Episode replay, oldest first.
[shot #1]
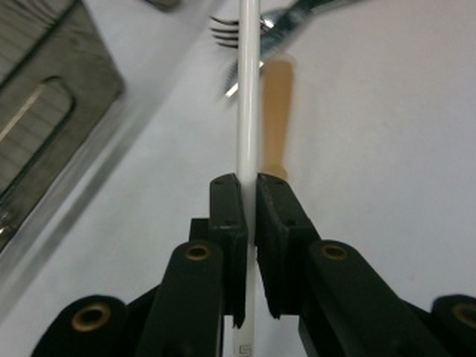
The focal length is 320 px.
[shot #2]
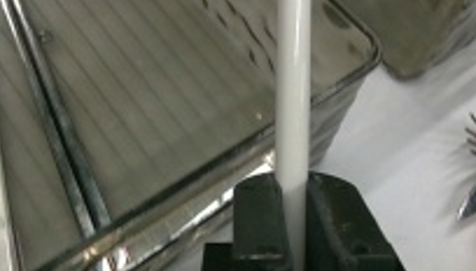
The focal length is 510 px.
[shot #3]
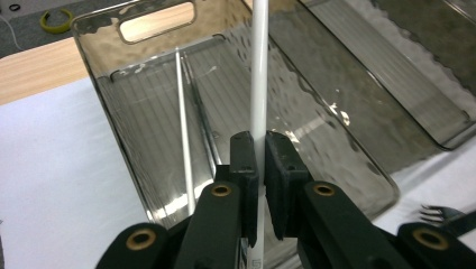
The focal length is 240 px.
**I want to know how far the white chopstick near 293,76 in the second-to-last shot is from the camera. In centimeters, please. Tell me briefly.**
It's 8.4cm away.

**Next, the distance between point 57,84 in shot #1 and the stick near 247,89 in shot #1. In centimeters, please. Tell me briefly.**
Straight line: 10.5cm.

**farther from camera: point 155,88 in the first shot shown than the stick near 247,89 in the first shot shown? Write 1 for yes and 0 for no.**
1

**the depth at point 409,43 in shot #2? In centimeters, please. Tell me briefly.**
The camera is 23.7cm from point 409,43 in shot #2.

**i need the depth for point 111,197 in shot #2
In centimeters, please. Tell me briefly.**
Close to 21.8cm.

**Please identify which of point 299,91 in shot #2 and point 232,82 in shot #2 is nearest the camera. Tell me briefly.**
Point 299,91 in shot #2 sits closer.

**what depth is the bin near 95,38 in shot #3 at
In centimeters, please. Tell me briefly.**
Approximately 24.3cm.

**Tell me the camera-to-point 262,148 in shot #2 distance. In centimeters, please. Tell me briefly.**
That's 15.9cm.

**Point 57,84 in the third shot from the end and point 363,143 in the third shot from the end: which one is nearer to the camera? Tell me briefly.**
Closer: point 57,84 in the third shot from the end

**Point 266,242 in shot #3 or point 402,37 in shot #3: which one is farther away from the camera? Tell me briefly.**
I'd go with point 402,37 in shot #3.

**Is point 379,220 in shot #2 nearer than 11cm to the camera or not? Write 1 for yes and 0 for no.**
0

